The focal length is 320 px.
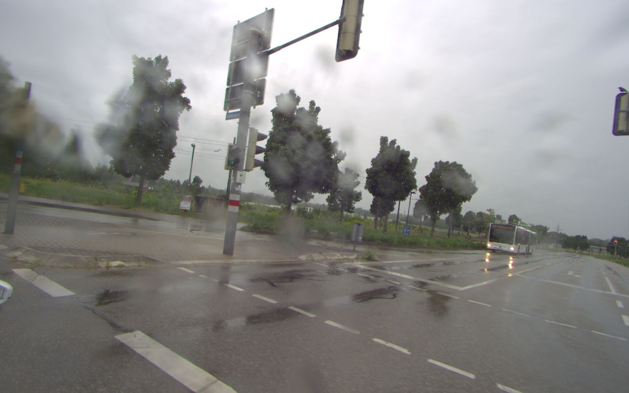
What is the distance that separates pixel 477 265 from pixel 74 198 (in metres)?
22.1

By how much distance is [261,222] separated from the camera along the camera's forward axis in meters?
19.4

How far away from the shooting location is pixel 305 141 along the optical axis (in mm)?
21494

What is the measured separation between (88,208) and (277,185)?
10596 mm

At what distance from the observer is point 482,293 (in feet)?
27.1

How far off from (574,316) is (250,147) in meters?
8.66

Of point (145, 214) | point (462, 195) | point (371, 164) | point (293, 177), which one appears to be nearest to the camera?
point (145, 214)

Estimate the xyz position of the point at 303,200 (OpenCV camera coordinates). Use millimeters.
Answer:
(-1746, -669, 44223)

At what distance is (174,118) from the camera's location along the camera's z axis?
20.7 m

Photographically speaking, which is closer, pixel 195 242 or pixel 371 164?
pixel 195 242

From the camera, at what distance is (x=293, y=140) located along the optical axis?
72.9 ft

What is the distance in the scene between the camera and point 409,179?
1155 inches

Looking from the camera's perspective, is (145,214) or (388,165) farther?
(388,165)

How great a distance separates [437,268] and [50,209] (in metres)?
17.5

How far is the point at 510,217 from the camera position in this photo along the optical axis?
244 ft

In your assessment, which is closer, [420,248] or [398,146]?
[420,248]

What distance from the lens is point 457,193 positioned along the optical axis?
35632 mm

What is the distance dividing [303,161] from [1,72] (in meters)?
18.9

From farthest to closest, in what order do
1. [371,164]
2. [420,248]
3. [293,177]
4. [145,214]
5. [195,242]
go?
1. [371,164]
2. [420,248]
3. [293,177]
4. [145,214]
5. [195,242]

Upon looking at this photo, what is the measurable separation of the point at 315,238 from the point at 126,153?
12422 millimetres

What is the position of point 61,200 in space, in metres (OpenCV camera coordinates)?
(-14.42, -0.28, 18.34)

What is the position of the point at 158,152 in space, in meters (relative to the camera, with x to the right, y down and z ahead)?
(-10.15, -3.25, 20.77)

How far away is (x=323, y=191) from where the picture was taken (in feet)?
81.4
